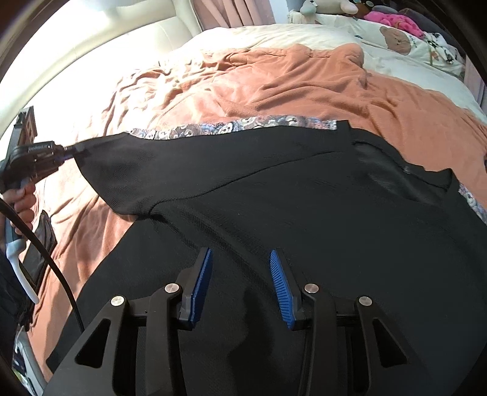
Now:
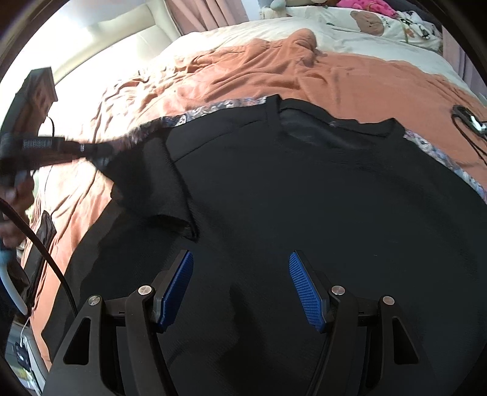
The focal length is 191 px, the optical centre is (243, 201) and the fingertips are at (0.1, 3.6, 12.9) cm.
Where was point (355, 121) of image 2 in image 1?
[422, 168]
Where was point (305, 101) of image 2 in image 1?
[379, 137]
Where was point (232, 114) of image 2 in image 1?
[299, 135]
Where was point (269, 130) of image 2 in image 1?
[346, 166]
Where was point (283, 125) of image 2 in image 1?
[362, 163]
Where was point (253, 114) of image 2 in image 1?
[323, 140]
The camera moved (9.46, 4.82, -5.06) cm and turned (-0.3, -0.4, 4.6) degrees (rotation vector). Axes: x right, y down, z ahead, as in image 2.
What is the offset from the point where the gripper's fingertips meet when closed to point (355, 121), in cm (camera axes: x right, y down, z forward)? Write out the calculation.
Same point in image 1: (422, 168)
Lens distortion: too large to triangulate
Estimated depth ~ 22.3 cm
Right of the camera ~ 16.4 cm
Down from the camera ~ -11.6 cm
Offset = (right, down, depth) - fingertips = (16.4, -11.6, 22.3) - (0.1, 3.6, 12.9) = (16.3, -15.2, 9.4) cm
If I closed now, would that point be between the fingertips? no
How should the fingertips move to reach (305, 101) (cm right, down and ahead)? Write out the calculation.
Same point in image 1: (379, 137)
Lens distortion: too large to triangulate
Estimated depth ~ 25.8 cm
Right of the camera ~ 9.8 cm
Down from the camera ~ -15.7 cm
Offset = (right, down, depth) - fingertips = (9.8, -15.7, 25.8) - (0.1, 3.6, 12.9) = (9.7, -19.3, 12.9) cm
If I closed now, would that point be between the fingertips? no
